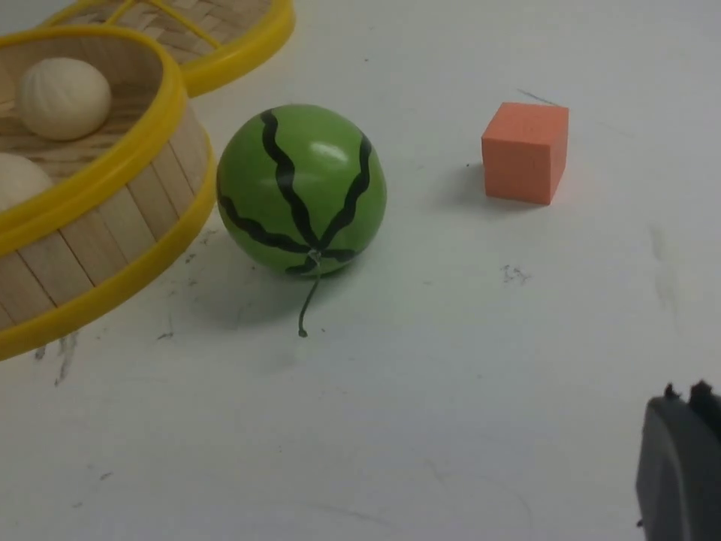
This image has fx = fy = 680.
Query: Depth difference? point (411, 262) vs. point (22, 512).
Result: 5.6 centimeters
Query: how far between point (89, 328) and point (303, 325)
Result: 10.4 centimeters
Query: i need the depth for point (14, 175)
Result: 33.0 centimeters
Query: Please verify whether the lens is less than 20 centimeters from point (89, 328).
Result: no
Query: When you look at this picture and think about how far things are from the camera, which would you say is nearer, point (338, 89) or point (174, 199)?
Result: point (174, 199)
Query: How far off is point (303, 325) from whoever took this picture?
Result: 29.9 centimeters
